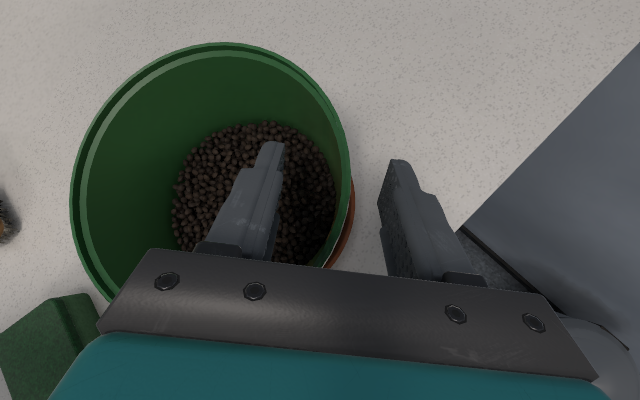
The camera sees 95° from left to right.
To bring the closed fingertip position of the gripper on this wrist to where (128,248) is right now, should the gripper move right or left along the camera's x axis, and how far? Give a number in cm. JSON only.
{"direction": "left", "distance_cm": 12.2}

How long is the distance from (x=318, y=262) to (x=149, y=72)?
0.143m

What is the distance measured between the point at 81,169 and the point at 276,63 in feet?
0.402

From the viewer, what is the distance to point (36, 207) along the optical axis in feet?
0.943

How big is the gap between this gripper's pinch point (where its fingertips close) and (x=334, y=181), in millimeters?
58

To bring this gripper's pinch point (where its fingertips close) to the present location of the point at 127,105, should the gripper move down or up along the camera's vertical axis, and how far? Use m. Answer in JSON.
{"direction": "up", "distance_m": 0.041}

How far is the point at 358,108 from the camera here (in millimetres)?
254

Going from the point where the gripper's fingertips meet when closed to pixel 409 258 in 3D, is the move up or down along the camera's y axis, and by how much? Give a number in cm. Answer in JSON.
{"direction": "down", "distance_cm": 3.4}

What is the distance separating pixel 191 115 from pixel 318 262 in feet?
0.462

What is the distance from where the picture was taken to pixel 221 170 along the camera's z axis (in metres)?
0.225

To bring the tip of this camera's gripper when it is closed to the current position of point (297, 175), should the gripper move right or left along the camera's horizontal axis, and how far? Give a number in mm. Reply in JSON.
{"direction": "left", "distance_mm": 24}

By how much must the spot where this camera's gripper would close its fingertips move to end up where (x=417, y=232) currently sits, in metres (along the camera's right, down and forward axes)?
(0.027, 0.025, -0.052)

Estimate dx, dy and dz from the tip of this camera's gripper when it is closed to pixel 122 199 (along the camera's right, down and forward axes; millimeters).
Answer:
(-131, 13, 30)

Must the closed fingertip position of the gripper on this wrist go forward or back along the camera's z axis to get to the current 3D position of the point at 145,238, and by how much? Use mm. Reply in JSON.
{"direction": "forward", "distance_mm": 37}

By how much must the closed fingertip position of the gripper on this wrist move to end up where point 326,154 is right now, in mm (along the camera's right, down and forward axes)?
(-3, -18, 50)

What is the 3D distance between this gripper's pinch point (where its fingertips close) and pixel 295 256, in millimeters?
90

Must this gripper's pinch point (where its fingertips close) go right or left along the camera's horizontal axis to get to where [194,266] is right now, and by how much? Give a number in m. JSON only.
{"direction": "left", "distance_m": 0.034}

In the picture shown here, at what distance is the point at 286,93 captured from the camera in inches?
6.97

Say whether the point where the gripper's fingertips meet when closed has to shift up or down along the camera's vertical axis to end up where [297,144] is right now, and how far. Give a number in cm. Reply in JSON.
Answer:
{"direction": "up", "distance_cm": 2.9}

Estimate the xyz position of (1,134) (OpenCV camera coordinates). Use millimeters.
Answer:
(-336, -69, 308)
